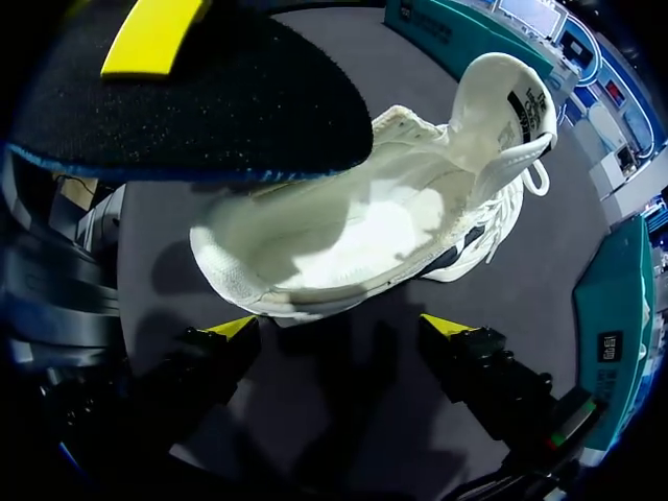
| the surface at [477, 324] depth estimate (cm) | 17.6 |
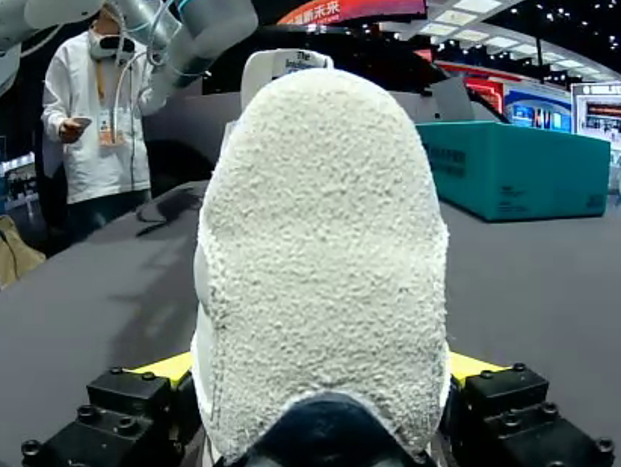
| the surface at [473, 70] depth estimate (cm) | 581.1 |
